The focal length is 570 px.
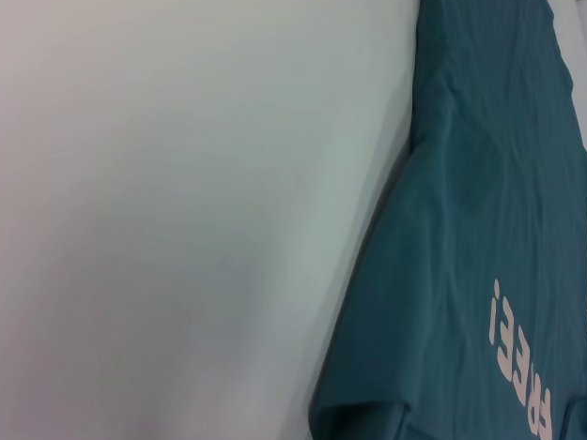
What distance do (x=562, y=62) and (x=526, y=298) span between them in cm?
40.9

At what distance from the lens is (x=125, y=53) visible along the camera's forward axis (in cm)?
14.0

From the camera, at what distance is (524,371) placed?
1.421 feet

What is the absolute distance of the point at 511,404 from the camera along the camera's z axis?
0.395m

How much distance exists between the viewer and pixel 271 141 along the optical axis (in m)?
0.194

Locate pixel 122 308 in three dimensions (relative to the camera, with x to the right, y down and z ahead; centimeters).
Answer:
(-3.9, 2.0, 13.2)

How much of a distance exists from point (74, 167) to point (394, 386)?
0.461ft

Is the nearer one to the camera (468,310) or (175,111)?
(175,111)

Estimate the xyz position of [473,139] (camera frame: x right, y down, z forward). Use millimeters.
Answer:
(111, -50, 357)

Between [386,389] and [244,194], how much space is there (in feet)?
0.297

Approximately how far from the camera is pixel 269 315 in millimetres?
182

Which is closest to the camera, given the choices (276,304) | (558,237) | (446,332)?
(276,304)

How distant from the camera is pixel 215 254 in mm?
162

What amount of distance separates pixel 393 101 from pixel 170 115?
16.2 cm

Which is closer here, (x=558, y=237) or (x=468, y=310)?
(x=468, y=310)

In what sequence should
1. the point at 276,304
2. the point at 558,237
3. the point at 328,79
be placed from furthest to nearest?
1. the point at 558,237
2. the point at 328,79
3. the point at 276,304

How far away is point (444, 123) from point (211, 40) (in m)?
0.179

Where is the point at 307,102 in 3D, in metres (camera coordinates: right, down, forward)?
(0.005, -0.045, 0.218)

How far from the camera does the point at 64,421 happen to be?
0.117 m

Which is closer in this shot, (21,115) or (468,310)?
(21,115)

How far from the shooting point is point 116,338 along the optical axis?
5.10 inches

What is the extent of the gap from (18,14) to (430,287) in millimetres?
194

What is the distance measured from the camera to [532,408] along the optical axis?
0.441 metres
